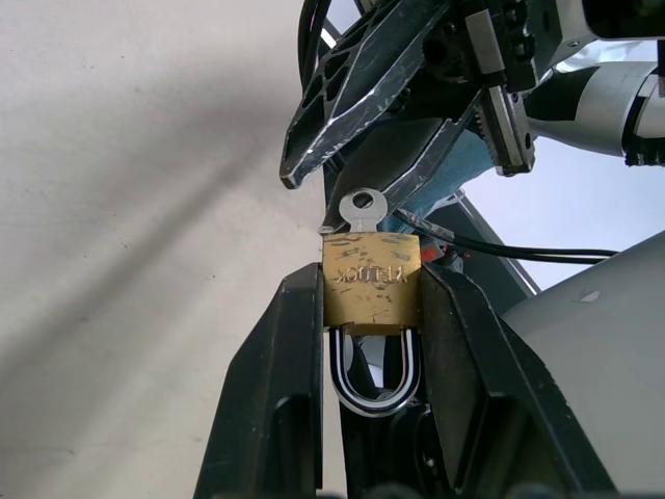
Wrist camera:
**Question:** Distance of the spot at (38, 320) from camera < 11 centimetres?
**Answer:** No

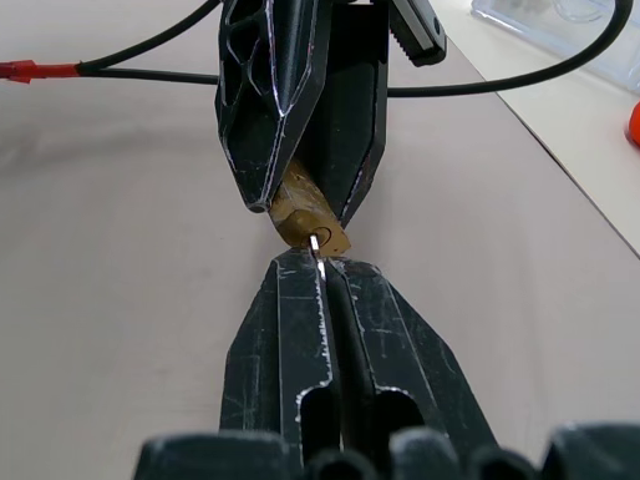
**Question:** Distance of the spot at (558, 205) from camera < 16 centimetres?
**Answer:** No

